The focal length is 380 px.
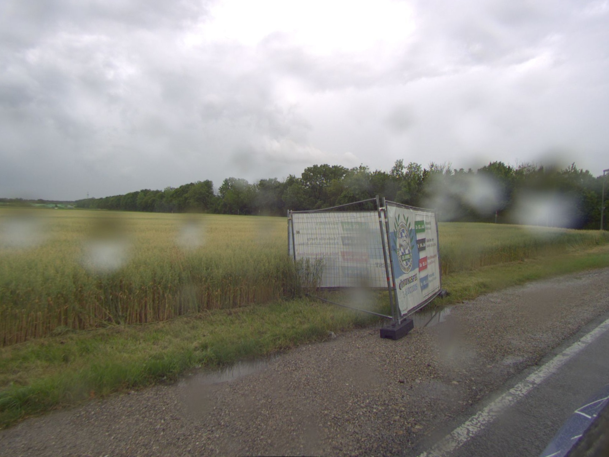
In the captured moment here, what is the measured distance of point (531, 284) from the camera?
10802mm

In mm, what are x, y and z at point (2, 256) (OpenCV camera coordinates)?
(-5085, 454, 6086)

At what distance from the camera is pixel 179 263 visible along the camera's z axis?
23.6 ft

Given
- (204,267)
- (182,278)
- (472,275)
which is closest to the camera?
(182,278)

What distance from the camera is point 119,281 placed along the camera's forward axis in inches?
250

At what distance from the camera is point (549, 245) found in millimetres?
20750

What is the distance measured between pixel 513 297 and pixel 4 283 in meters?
9.61

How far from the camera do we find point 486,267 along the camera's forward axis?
47.8ft

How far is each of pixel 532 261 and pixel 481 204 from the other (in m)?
63.2

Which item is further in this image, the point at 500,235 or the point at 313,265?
the point at 500,235

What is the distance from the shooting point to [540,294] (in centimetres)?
914

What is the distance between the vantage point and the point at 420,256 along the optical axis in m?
7.07

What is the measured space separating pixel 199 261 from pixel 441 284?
6.12 metres

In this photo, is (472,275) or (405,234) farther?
(472,275)

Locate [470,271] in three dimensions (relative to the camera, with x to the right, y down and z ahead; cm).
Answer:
(561, 141, 1318)

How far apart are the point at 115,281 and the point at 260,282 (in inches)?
110

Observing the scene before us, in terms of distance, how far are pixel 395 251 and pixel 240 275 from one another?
3341 millimetres

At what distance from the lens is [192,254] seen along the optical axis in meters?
7.65

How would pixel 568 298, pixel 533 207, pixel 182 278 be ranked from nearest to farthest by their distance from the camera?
pixel 182 278 < pixel 568 298 < pixel 533 207

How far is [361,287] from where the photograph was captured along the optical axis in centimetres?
971

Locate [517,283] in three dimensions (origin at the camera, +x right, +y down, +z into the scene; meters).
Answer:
(5.83, 1.44, 10.78)

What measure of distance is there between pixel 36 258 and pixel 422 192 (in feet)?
264

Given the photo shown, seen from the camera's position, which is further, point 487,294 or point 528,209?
point 528,209
